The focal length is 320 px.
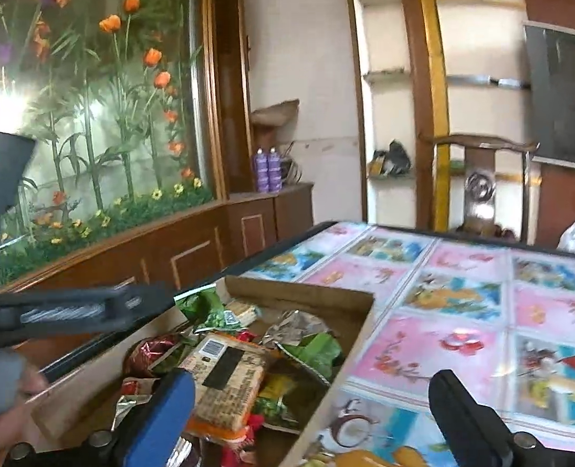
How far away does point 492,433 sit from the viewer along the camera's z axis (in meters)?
0.06

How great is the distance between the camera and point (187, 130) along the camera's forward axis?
139.1 centimetres

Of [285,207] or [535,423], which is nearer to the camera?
[535,423]

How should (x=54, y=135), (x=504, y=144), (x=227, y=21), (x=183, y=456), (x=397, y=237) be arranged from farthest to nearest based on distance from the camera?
(x=227, y=21) → (x=504, y=144) → (x=54, y=135) → (x=397, y=237) → (x=183, y=456)

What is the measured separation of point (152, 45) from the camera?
112.6 cm

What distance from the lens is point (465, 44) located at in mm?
1245

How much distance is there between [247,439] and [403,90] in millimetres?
1678

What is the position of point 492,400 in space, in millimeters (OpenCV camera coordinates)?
(168, 131, 198)

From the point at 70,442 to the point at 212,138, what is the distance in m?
1.40

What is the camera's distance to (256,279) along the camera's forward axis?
1.310 ft

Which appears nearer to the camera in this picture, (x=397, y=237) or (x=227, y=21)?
(x=397, y=237)

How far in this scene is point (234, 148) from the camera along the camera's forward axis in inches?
66.61

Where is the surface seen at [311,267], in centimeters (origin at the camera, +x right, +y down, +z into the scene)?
(3.9, 5.6, 52.3)

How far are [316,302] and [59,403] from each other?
0.29 meters

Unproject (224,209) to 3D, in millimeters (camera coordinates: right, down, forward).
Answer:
(-295, -118, 1493)

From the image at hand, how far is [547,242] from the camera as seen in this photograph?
123.8cm

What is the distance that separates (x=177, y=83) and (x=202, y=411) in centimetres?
144.4

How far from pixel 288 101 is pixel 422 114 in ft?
2.69

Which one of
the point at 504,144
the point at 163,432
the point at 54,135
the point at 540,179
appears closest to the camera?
the point at 163,432

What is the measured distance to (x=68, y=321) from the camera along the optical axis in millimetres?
107

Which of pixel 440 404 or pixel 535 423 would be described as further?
pixel 535 423

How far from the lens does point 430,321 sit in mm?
331

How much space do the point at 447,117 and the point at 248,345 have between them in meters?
1.53
